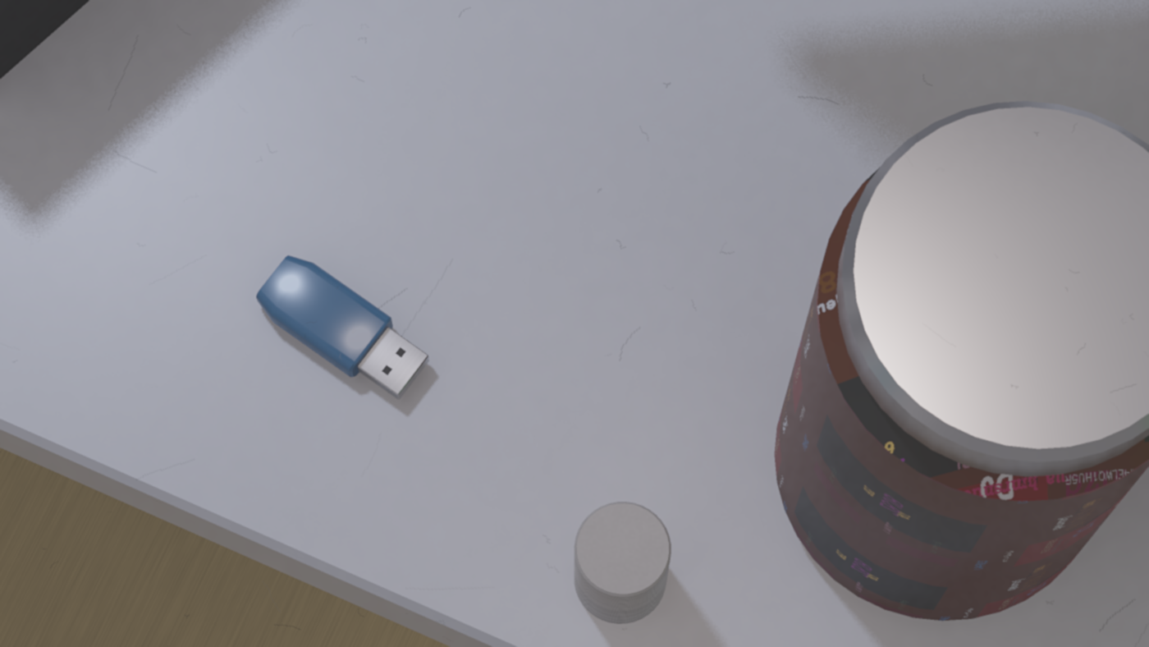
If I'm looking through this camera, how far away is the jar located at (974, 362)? 51.8 centimetres
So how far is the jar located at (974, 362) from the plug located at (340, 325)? 19.1 centimetres
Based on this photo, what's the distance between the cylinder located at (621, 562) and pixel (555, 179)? 10.6 centimetres
